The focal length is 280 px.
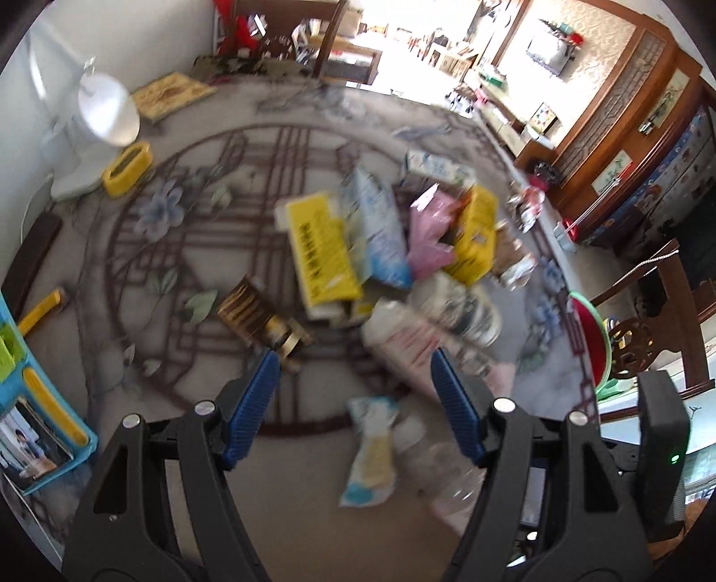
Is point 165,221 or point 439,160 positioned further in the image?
point 439,160

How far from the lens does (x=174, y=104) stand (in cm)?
36.4

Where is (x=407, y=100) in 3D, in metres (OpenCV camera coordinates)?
(0.122, -0.433, 0.550)

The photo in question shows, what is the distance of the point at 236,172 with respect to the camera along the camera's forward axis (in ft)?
1.026

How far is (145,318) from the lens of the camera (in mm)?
203

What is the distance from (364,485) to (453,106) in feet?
11.212

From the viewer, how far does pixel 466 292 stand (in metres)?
0.246

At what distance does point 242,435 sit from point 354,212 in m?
0.231

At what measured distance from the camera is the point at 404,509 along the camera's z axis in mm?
177

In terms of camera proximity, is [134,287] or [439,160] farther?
[439,160]

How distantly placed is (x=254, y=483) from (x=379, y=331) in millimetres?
163

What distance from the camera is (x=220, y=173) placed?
306 millimetres

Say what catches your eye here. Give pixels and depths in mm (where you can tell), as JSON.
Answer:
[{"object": "yellow box", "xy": [477, 235], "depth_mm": 272}, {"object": "yellow packet", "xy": [320, 250], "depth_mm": 226}, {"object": "pink-white carton", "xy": [412, 349], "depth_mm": 195}, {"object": "white fan", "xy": [96, 130]}, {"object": "wooden chair", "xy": [649, 313]}, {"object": "gold-brown box", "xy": [260, 318], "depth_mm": 216}]

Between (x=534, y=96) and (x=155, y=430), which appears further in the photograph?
(x=534, y=96)

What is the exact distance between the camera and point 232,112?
1.255 ft

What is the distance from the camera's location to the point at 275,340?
21.2cm

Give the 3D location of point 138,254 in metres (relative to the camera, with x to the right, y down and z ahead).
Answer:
(-0.237, -0.029, 0.229)

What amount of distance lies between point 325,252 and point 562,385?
1.138ft
